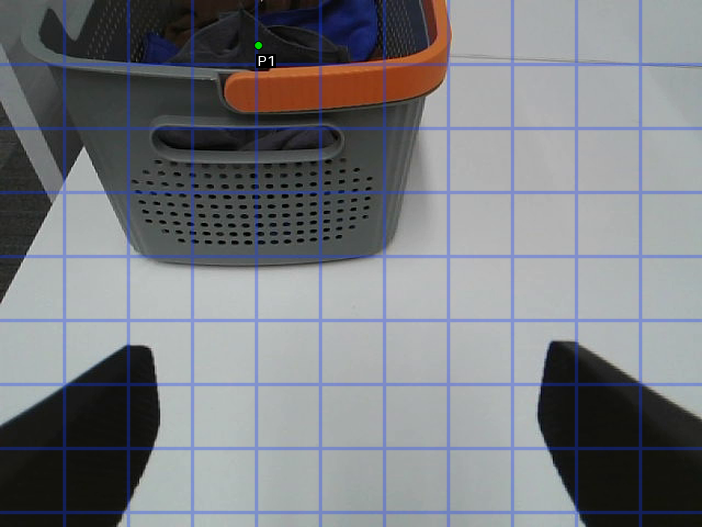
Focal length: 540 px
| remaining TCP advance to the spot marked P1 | 15.9in |
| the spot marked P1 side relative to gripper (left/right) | Left |
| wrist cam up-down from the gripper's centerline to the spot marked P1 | Up 2.4in |
